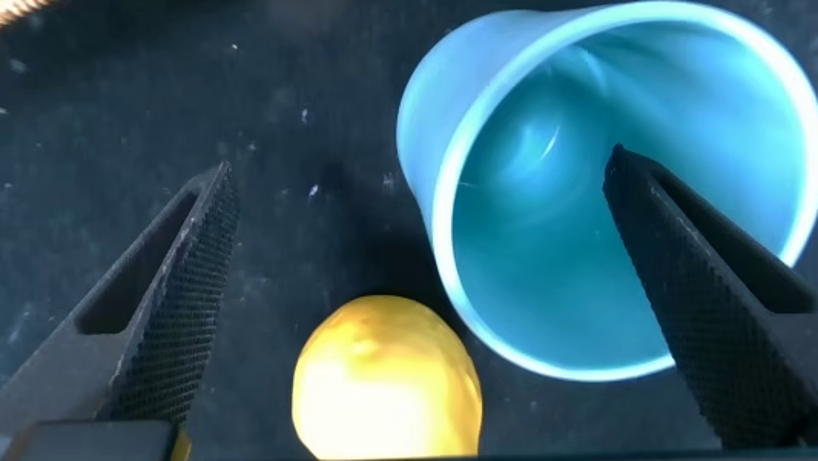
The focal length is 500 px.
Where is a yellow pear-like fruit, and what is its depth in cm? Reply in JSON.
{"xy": [385, 383], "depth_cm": 16.1}
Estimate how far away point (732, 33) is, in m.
0.09
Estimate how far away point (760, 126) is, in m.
0.10
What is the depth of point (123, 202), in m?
0.18
